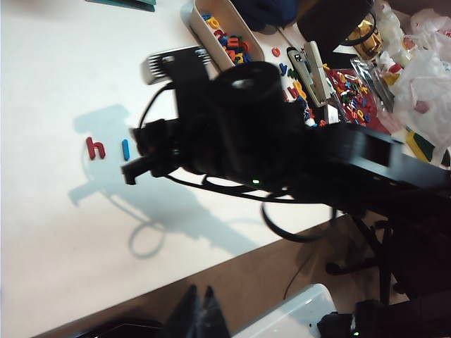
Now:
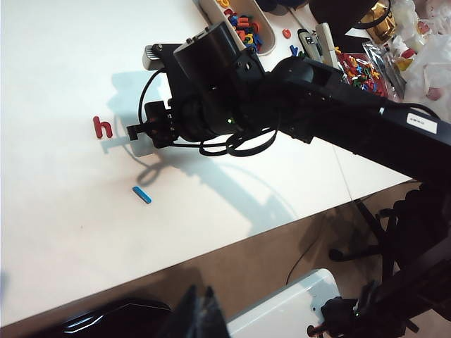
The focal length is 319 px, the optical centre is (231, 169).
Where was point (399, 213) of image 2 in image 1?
[393, 225]
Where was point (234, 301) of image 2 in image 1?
[231, 319]
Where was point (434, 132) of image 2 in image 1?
moved
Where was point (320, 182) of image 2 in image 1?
hidden
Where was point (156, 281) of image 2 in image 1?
[152, 300]
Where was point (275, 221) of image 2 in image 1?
[269, 236]
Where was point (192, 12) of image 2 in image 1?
[182, 33]
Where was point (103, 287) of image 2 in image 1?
[96, 309]
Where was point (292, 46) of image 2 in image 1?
[281, 63]
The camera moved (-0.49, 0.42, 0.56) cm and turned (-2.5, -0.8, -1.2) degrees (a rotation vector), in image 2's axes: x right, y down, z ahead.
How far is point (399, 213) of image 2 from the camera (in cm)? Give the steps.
In image 1: (393, 225)
Lens distortion: small
Without the rotation = (393, 225) rotated by (2.5, 0.8, 1.2) degrees = (396, 215)
Shift in x = 396 - 399 = -3 px, too small to triangulate
Depth ≈ 155.1 cm
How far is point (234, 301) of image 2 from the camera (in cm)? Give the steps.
In image 1: (231, 319)
Lens distortion: small
Without the rotation = (231, 319) rotated by (2.5, 0.8, 1.2) degrees = (232, 302)
Shift in x = 232 - 234 = -2 px, too small to triangulate
Depth ≈ 131.9 cm
